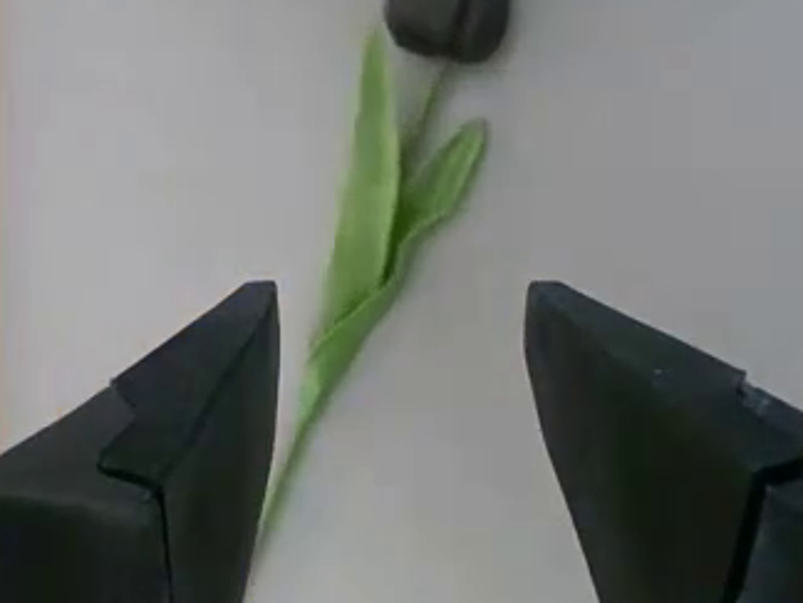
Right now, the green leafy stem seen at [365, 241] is 131 millimeters from the gripper tips.
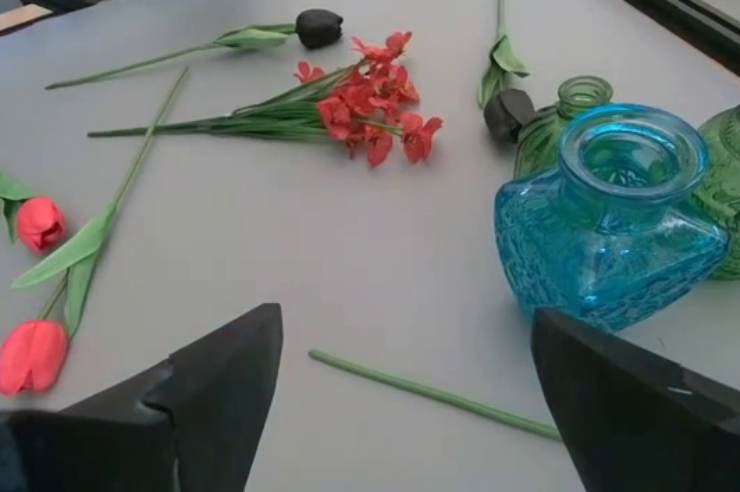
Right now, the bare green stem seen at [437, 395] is 153 millimeters from the gripper tips.
